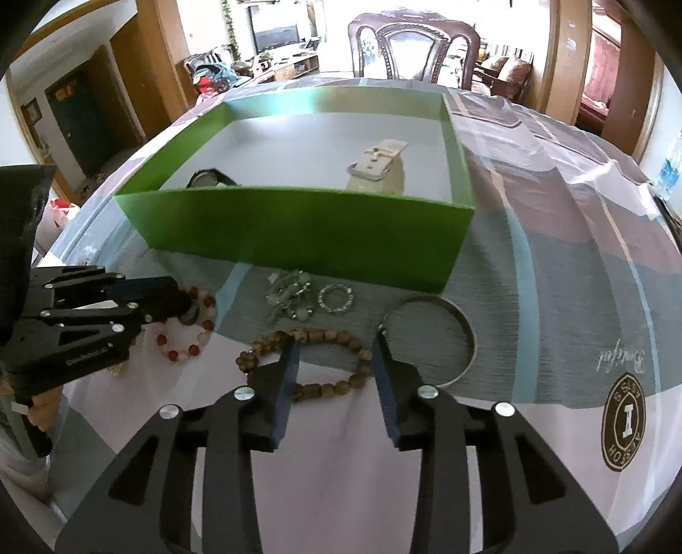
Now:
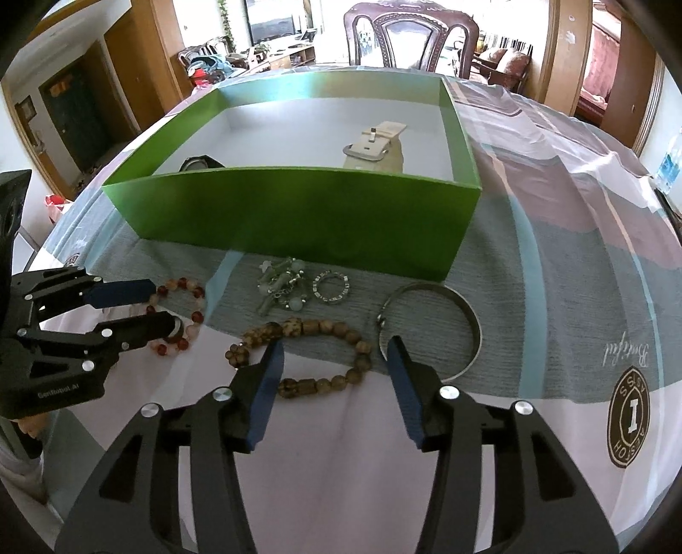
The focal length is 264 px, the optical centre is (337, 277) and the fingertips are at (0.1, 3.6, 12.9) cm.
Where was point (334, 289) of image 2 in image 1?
[339, 300]
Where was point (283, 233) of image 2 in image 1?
[290, 247]
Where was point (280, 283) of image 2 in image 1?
[288, 294]
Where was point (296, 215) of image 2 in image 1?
[302, 231]
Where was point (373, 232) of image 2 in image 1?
[374, 247]
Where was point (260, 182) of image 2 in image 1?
[267, 200]
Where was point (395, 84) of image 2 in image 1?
[397, 99]
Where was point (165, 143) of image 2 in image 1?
[174, 156]
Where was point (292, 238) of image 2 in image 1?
[297, 252]
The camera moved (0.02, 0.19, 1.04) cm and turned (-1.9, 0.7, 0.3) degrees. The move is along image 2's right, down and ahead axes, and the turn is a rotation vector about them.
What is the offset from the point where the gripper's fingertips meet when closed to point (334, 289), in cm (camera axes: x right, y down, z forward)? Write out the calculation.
Same point in image 1: (339, 300)
Lens distortion: small
Corrected for the turn = (339, 300) rotated by (1.9, -0.7, -0.3) degrees = (336, 291)
Disparity in x = 336 - 334 = 2 px, too small to triangulate
Depth: about 15.7 cm
Right of the camera = (x - centre x) * depth / focal length = (334 - 337) * 15.7 / 264 = -0.2 cm
Down from the camera = (y - centre y) * depth / focal length = (289 - 277) * 15.7 / 264 = 0.7 cm
From the fingertips = (right, down, depth) - fingertips = (-0.2, 0.7, 15.7) - (0.1, 3.6, 12.9) = (-0.3, -2.9, 2.8) cm
Would closing now pinch that exact spot? no
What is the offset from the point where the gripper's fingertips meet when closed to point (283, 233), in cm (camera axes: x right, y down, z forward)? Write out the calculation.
Same point in image 1: (290, 247)
Lens distortion: small
Corrected for the turn = (290, 247) rotated by (1.9, -0.7, -0.3) degrees = (286, 238)
Disparity in y = 238 - 233 = 5 px, too small to triangulate
Depth: about 14.9 cm
Right of the camera = (x - centre x) * depth / focal length = (283 - 337) * 14.9 / 264 = -3.0 cm
Down from the camera = (y - centre y) * depth / focal length = (233 - 277) * 14.9 / 264 = -2.5 cm
From the fingertips = (right, down, depth) - fingertips = (-3.0, -2.5, 14.9) - (0.1, 3.6, 12.9) = (-3.1, -6.1, 2.0) cm
Would closing now pinch that exact spot? no
